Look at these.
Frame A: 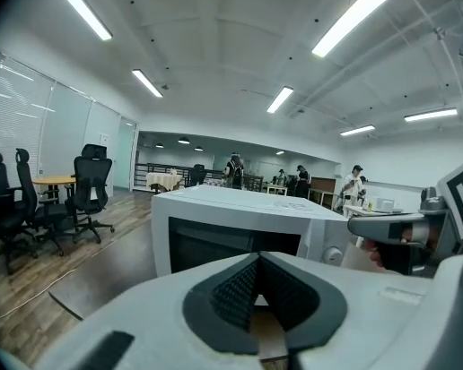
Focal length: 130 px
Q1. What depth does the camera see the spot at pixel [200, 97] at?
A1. 4.17 meters

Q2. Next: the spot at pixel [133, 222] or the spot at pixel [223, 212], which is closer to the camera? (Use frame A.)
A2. the spot at pixel [223, 212]

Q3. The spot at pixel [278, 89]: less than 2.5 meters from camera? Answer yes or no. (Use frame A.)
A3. no

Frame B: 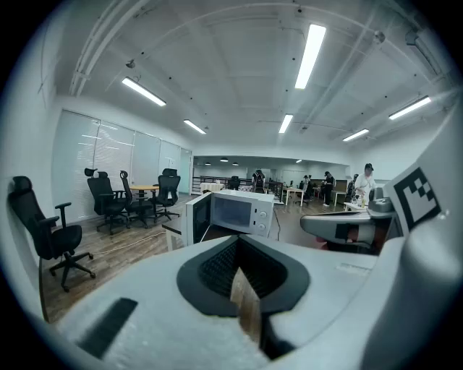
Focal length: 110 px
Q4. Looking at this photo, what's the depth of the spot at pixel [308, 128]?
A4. 3.86 meters

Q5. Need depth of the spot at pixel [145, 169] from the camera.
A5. 3.04 meters

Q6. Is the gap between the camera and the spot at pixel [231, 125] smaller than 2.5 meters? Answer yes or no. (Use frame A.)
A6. no

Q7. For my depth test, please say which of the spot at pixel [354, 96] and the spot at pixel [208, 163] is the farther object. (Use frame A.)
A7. the spot at pixel [208, 163]

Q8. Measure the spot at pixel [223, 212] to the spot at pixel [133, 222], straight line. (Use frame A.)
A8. 2.74 meters

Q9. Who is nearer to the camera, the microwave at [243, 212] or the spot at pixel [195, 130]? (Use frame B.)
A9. the microwave at [243, 212]

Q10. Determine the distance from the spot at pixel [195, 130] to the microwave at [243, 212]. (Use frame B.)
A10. 5.57 meters

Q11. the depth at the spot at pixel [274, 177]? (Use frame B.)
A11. 5.72 meters

